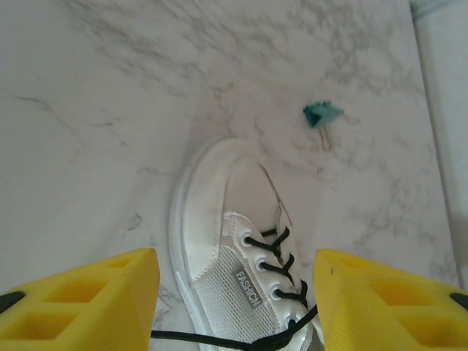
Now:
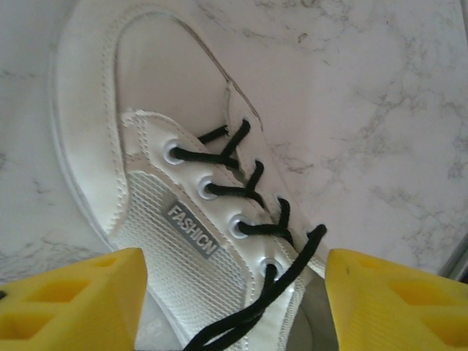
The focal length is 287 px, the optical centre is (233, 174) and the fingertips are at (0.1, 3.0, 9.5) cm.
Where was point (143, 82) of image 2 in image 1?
[237, 196]
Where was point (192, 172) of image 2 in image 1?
[255, 253]
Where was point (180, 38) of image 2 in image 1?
[259, 174]
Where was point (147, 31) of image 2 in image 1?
[244, 168]
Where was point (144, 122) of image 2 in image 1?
[235, 219]
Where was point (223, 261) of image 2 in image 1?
[262, 313]
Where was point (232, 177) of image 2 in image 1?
[276, 260]
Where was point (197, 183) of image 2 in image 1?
[256, 260]
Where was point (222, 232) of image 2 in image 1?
[265, 294]
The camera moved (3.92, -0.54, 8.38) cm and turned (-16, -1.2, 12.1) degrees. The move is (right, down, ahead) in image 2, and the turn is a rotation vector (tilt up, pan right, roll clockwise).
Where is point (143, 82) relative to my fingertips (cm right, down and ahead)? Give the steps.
In image 1: (237, 196)
Lens distortion: small
Corrected for the turn = (237, 196) rotated by (16, 1.2, -12.1) degrees = (239, 114)
Disparity in x = 239 - 143 = 96 px
Pixels from centre = 239 - 233 = 6 px
Depth = (focal length * move right - pixels from centre * move ahead) / disparity = (287 * 3.92 - 6 * 8.38) / 96 = (1125.04 - 50.28) / 96 = 1074.76 / 96 = 11.2 cm
Right of the camera = (x - centre x) * depth / focal length = (143 - 233) * 11.2 / 287 = -3.5 cm
Down from the camera = (y - centre y) * depth / focal length = (82 - 174) * 11.2 / 287 = -3.6 cm
From the fingertips = (right, down, depth) - fingertips = (-3.5, -3.6, 11.2) - (0.1, 3.0, 9.5) = (-3.6, -6.6, 1.7) cm
Would closing now pinch that exact spot? no
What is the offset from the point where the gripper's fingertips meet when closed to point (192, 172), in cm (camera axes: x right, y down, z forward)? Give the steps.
In image 1: (255, 253)
Lens distortion: small
Corrected for the turn = (255, 253) rotated by (16, 1.2, -12.1) degrees = (267, 165)
Disparity in x = 267 - 192 = 75 px
Pixels from centre = 267 - 233 = 34 px
Depth = (focal length * move right - pixels from centre * move ahead) / disparity = (287 * 3.92 - 34 * 8.38) / 75 = (1125.04 - 284.92) / 75 = 840.12 / 75 = 11.2 cm
Right of the camera = (x - centre x) * depth / focal length = (192 - 233) * 11.2 / 287 = -1.6 cm
Down from the camera = (y - centre y) * depth / focal length = (172 - 174) * 11.2 / 287 = -0.1 cm
From the fingertips = (right, down, depth) - fingertips = (-1.6, -0.1, 11.2) - (0.1, 3.0, 9.5) = (-1.7, -3.1, 1.7) cm
Would closing now pinch that exact spot? no
